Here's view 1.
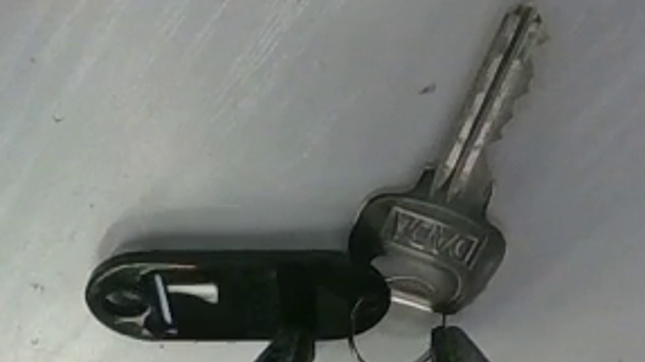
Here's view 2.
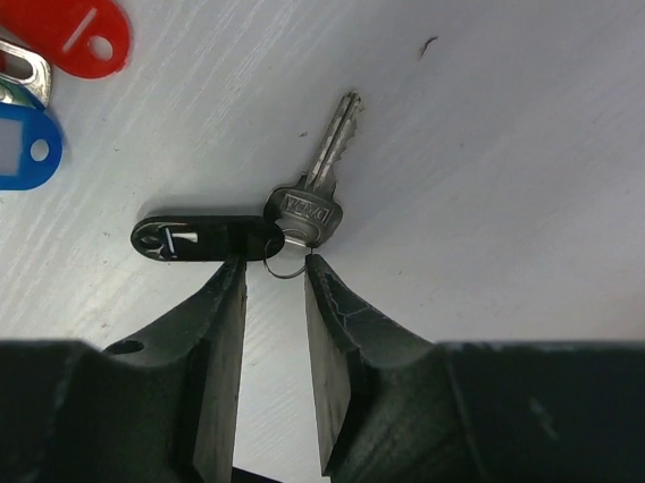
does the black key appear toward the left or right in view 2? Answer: left
